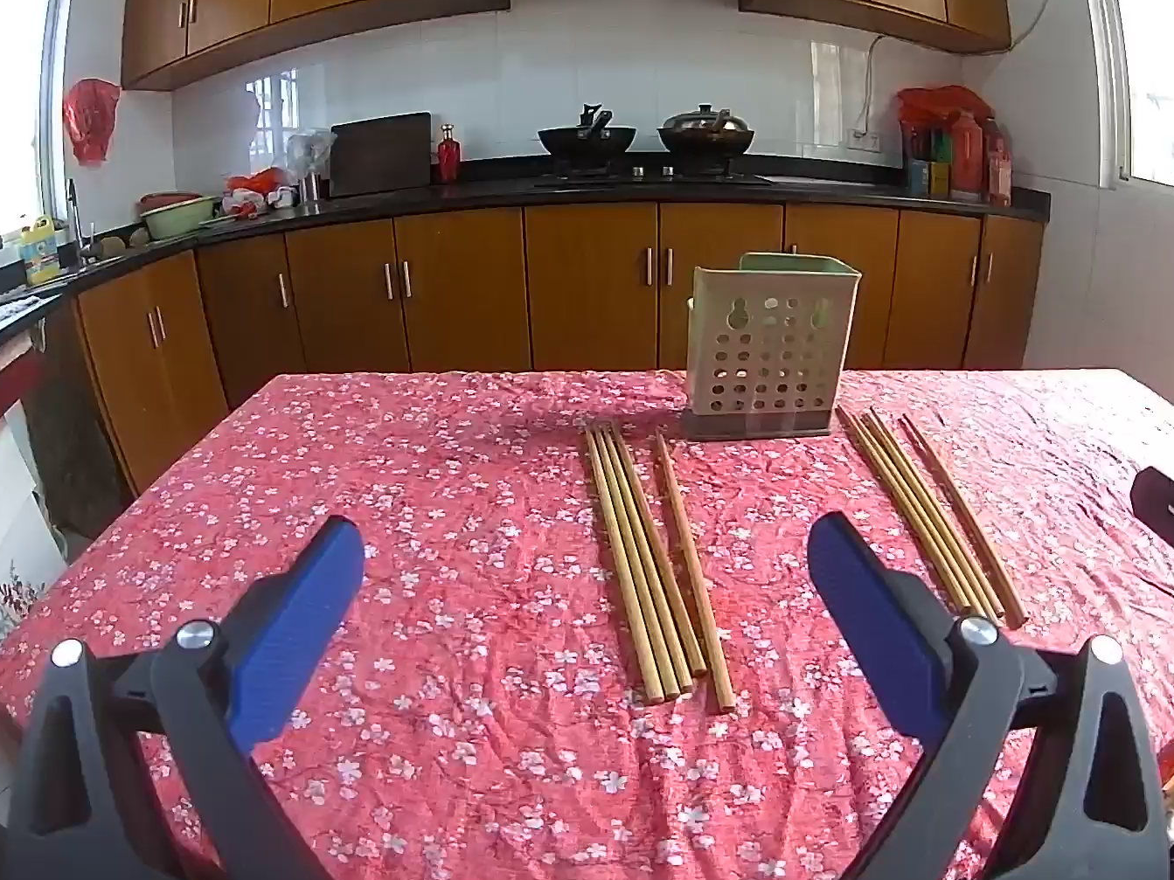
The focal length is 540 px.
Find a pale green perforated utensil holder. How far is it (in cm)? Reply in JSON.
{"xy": [767, 351], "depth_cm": 41.0}
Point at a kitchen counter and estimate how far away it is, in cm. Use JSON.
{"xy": [591, 196], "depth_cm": 145.5}
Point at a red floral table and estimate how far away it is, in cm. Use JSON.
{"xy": [434, 676], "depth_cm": 22.6}
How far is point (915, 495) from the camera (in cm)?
34.1
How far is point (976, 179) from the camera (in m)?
1.58
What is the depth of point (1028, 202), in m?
1.52
